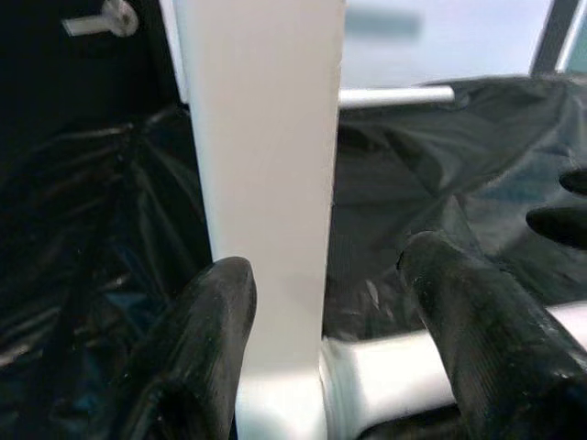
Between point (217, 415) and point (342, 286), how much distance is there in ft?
0.645

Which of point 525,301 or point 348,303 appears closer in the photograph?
point 525,301

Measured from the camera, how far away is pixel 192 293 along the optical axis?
7.7 centimetres

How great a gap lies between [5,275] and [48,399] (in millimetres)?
128

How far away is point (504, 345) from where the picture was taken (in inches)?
2.38

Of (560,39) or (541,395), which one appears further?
(560,39)

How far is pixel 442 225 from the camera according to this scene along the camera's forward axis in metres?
0.324

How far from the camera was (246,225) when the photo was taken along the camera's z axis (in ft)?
0.405

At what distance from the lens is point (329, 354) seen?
0.170 m

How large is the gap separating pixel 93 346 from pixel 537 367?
23.1cm

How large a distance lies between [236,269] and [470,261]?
0.059m

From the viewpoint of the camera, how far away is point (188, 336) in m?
0.063

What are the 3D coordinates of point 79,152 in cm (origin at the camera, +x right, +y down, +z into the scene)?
(-27.9, -8.5, 47.1)

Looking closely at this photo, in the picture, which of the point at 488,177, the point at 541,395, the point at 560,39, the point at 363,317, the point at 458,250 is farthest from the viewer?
the point at 560,39

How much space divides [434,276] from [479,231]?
10.22 inches

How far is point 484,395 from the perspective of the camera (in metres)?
0.064

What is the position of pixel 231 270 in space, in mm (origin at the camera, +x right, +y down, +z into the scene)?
(-17, 14, 98)

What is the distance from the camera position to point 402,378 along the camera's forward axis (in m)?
0.172

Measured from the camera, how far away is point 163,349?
0.061 m

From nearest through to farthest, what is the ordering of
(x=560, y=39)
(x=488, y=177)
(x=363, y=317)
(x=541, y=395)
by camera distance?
(x=541, y=395) < (x=363, y=317) < (x=488, y=177) < (x=560, y=39)

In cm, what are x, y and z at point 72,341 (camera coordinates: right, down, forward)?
(-13.4, 7.3, 22.1)

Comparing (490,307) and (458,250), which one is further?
(458,250)
